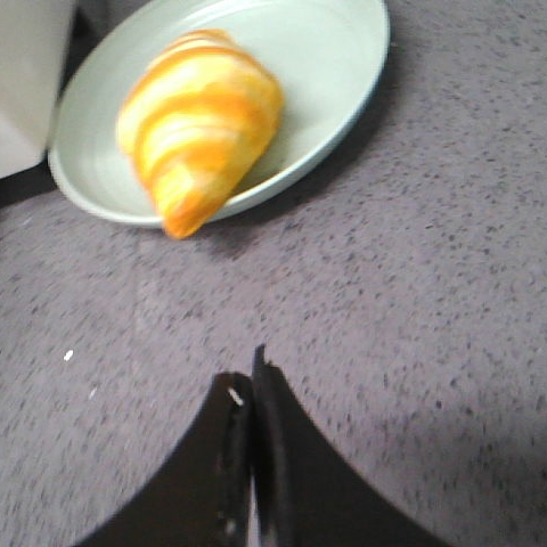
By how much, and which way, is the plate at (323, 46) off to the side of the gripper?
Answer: That's 4.2 centimeters to the right.
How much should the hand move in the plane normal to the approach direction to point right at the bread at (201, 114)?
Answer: Move 2.1 centimeters to the left and 4.4 centimeters up.
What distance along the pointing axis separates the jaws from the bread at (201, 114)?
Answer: The bread at (201, 114): 15.3 centimeters.
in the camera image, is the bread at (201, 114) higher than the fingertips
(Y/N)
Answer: Y.
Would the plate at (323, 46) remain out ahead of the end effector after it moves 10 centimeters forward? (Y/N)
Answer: Y
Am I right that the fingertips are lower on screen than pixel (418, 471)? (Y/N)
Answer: N.
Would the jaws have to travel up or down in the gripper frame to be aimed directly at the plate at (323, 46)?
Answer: You'd move up.
